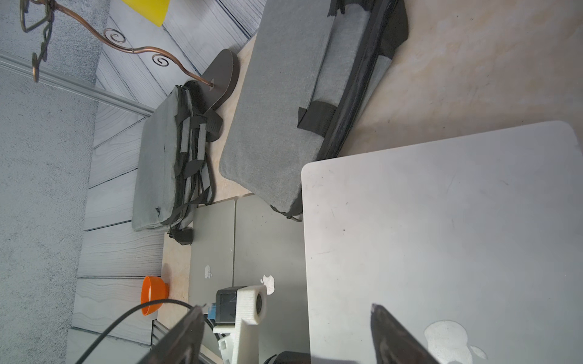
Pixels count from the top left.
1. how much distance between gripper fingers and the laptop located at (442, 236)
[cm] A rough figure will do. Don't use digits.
thirteen centimetres
